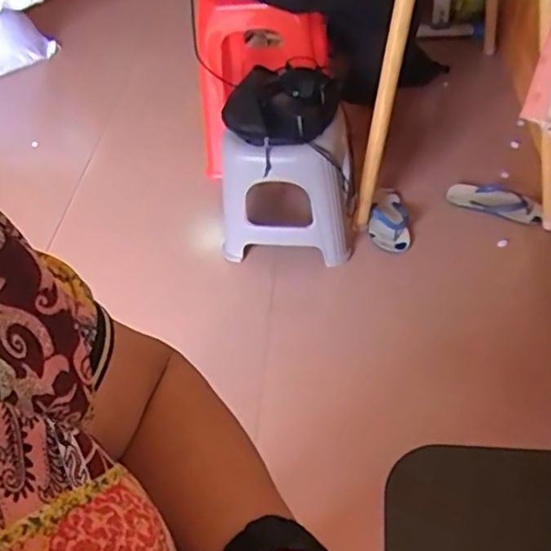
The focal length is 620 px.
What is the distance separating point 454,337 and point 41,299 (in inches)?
51.00

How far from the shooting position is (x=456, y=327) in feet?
4.745

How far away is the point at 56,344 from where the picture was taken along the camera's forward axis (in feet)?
0.854

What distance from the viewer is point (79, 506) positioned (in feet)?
0.743

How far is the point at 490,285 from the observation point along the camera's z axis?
145.8 cm

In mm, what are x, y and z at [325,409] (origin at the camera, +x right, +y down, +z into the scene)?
(121, 325, 1488)

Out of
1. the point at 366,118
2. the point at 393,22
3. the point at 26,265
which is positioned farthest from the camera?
the point at 366,118

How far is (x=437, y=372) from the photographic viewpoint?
1430 mm

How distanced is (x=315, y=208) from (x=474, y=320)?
1.496 feet

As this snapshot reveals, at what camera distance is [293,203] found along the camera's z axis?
1.595 m

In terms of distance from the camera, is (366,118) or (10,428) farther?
(366,118)

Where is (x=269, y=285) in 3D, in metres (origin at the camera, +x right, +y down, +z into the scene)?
(-0.014, 0.024, 1.504)

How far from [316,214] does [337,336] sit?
0.307 metres

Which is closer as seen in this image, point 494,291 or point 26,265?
point 26,265

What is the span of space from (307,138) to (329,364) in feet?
1.764

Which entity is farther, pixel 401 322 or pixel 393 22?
pixel 401 322

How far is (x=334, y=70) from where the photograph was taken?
1817mm

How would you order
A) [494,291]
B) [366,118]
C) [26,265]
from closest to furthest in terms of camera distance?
1. [26,265]
2. [494,291]
3. [366,118]

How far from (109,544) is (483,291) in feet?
4.436

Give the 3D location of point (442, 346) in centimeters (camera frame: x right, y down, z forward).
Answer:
(38.8, 16.6, 143.2)

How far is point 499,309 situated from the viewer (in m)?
1.425

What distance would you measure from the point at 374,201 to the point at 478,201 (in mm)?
262

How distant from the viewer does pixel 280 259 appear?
148.3 cm
